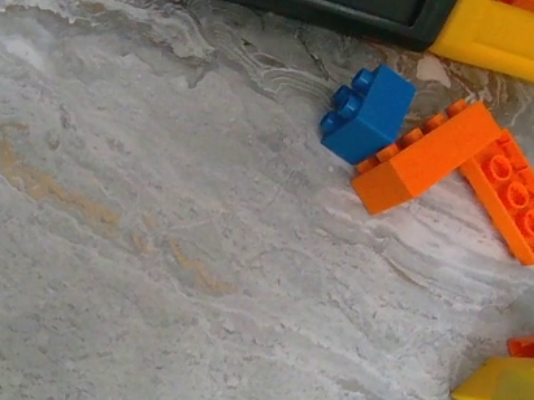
**Question:** Looking through the camera, which side of the blue brick near <365, 121> does the yellow brick near <472, 395> not sit on, left or right?
**Answer:** left

**Question:** Would you be wrong to say the yellow brick near <472, 395> is in neither the centre nor the right of the picture?
**Answer:** yes

**Question:** In photo terms, if a rope tied to the blue brick near <365, 121> is pulled rightwards, does the blue brick near <365, 121> move away from the centre or toward the centre?
**Answer:** away from the centre

